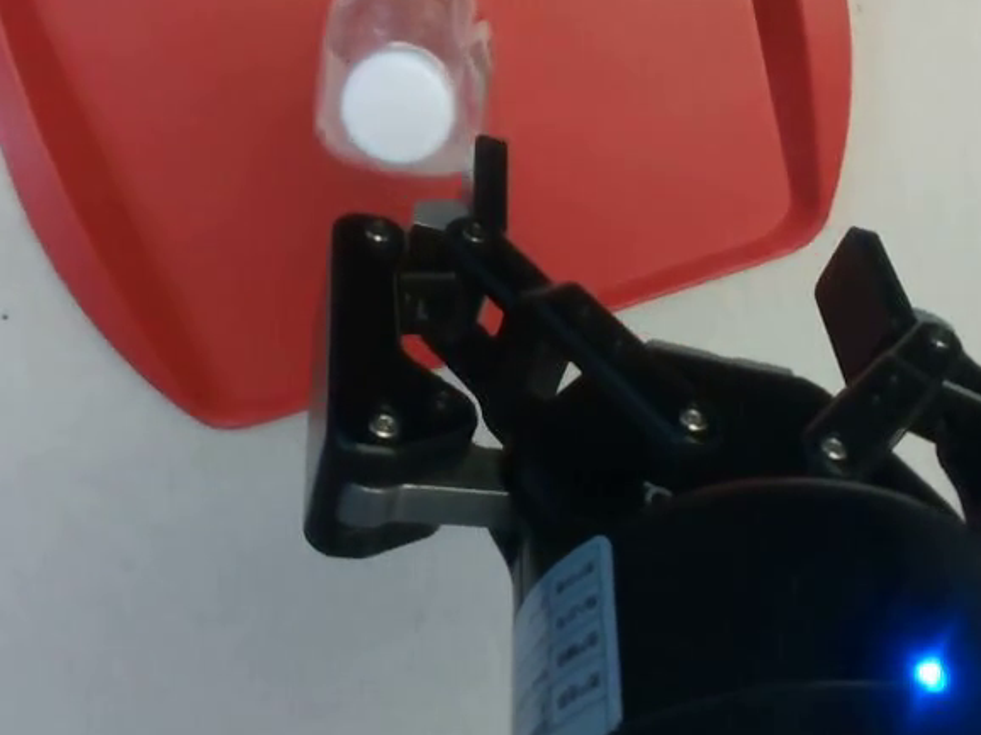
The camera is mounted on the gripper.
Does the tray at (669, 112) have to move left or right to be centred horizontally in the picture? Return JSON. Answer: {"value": "left"}
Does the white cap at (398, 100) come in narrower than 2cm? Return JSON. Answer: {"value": false}
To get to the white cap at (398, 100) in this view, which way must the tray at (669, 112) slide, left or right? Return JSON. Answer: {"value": "left"}
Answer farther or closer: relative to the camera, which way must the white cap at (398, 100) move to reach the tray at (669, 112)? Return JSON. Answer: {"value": "farther"}
